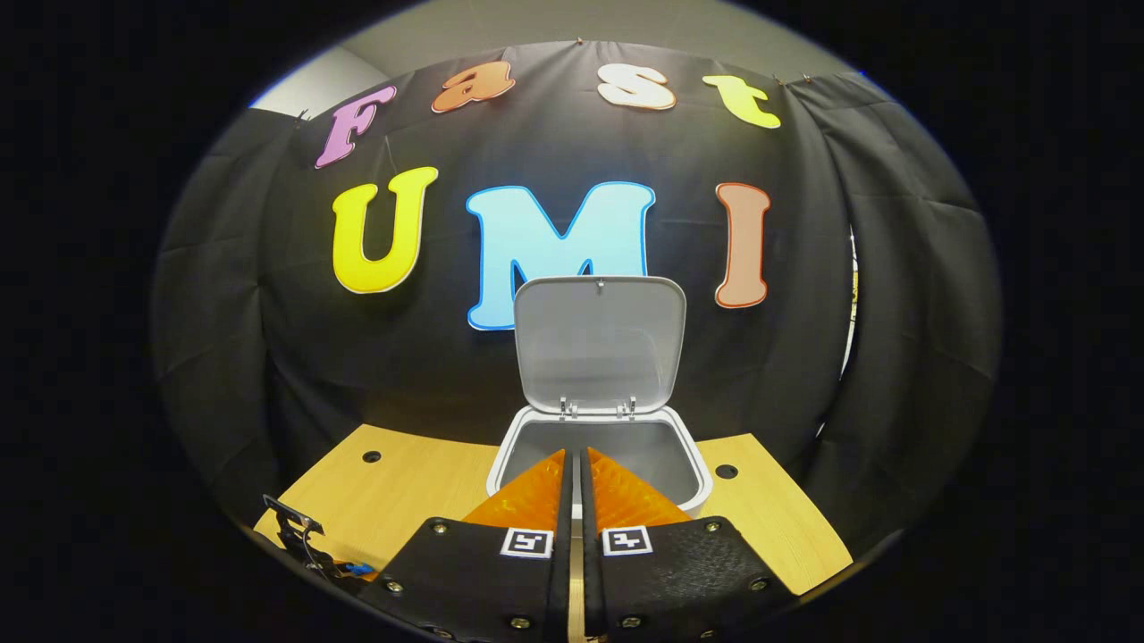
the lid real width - 0.191 m.
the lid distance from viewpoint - 0.307 m.
